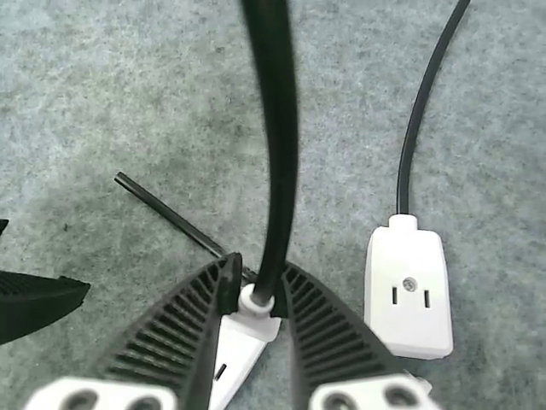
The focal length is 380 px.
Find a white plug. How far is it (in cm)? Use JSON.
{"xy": [406, 292], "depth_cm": 14.9}
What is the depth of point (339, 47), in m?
0.212
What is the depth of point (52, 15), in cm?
23.6
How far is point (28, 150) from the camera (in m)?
0.209
